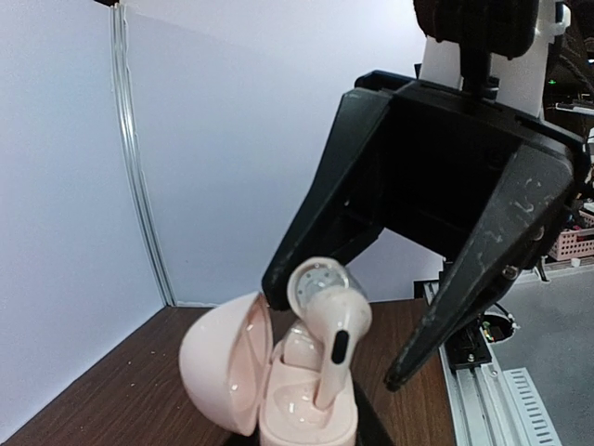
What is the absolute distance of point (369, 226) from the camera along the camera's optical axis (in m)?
0.13

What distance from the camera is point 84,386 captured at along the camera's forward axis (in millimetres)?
471

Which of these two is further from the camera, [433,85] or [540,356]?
[540,356]

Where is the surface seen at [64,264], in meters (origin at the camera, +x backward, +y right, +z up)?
(-0.551, -0.534, -0.070)

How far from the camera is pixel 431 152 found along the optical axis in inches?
4.35

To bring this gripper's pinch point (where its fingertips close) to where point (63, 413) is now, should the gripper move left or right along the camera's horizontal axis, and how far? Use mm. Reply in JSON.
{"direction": "left", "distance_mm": 445}

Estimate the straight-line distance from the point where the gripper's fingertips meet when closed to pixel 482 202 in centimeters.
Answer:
9.5

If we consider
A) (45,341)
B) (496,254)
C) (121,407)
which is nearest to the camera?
(496,254)

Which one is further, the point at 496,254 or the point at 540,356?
the point at 540,356

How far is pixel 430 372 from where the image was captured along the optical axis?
41.9 cm

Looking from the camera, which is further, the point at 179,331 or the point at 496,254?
the point at 179,331

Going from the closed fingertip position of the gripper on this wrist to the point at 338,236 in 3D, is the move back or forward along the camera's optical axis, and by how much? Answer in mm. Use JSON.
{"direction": "forward", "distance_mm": 22}

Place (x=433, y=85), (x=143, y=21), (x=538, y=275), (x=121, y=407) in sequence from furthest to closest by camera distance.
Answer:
(x=143, y=21) > (x=538, y=275) > (x=121, y=407) > (x=433, y=85)

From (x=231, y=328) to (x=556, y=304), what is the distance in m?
0.67

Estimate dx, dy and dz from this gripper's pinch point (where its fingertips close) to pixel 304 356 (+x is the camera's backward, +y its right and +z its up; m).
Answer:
(0.021, -0.001, 0.023)

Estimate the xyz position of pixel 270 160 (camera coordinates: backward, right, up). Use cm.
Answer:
(-70.7, -8.0, 16.7)

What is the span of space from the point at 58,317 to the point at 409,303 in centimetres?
76.4

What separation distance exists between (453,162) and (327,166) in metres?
0.05

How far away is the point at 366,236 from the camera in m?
0.13

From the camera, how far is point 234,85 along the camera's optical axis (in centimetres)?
67.8

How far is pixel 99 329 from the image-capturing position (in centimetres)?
61.4

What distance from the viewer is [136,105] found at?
752 millimetres

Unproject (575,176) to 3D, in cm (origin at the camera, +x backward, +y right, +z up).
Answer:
(-7.8, 9.3, 1.9)

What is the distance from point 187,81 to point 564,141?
814 millimetres

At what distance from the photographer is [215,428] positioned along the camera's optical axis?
37.4 centimetres

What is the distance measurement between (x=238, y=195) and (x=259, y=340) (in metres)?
0.70

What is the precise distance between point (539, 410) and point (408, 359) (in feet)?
1.30
